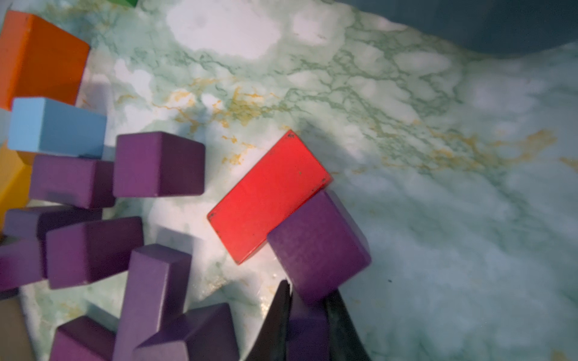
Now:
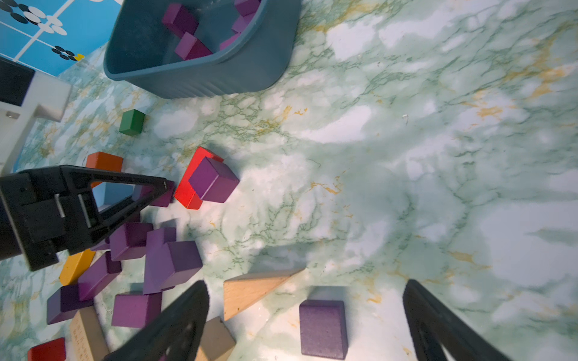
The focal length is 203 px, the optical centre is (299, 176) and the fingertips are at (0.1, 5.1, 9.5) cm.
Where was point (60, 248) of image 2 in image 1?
out of view
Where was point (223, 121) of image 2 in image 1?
[346, 80]
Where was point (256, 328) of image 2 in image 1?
out of view
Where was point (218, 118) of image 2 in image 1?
[334, 67]
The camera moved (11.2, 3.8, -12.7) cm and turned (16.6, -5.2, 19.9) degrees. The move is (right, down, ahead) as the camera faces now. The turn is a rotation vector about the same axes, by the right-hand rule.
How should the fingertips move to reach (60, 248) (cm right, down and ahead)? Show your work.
Match in image 1: out of view, so can't triangulate
Depth by eye ≈ 17.1 cm
Right of the camera ≈ -20.3 cm
Down from the camera ≈ 5.7 cm
Offset = (right, down, depth) - fingertips = (-20.3, 5.7, 17.1) - (0.1, 5.1, 9.5) = (-20.4, 0.6, 7.6) cm
Is that point where the fingertips would close? no
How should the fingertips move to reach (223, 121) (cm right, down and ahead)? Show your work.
Match in image 1: (346, 80)
Lens distortion: small
With the camera's turn undone = (346, 80) rotated by (-16.6, 5.2, -19.9) degrees = (337, 131)
Parallax in x = 337 - 223 = 114 px
Pixels from centre = 337 - 299 = 38 px
Depth = (focal length · move right - pixels from centre · move ahead) / parallax = (203 · 11.2 - 38 · (-12.7)) / 114 = (2273.6 - (-482.6)) / 114 = 2756.2 / 114 = 24.2 cm
Right of the camera ≈ -9.1 cm
Down from the camera ≈ -6.2 cm
Offset = (right, down, depth) - fingertips = (-9.1, -6.2, 24.2) - (0.1, 5.1, 9.5) = (-9.2, -11.3, 14.7) cm
Is that point where the fingertips would close? no
